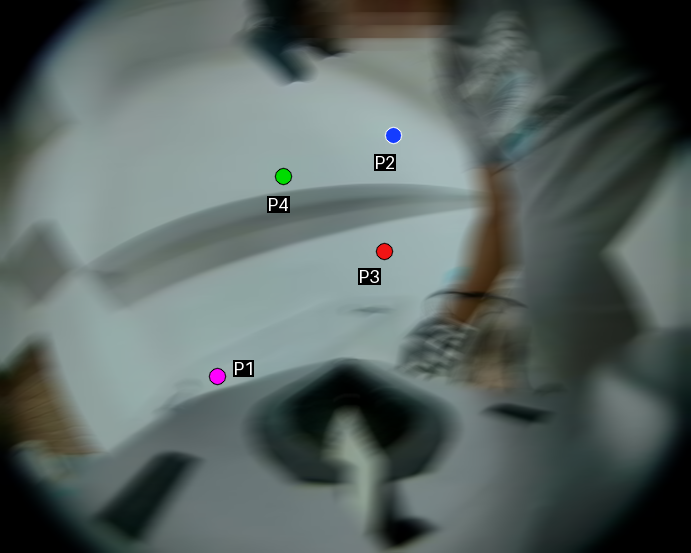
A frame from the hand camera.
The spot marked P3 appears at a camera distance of 883 mm.
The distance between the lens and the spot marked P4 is 516 mm.
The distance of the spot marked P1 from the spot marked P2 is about 1546 mm.
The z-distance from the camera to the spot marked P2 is 834 mm.
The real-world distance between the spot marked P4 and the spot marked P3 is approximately 615 mm.
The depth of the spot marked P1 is 455 mm.
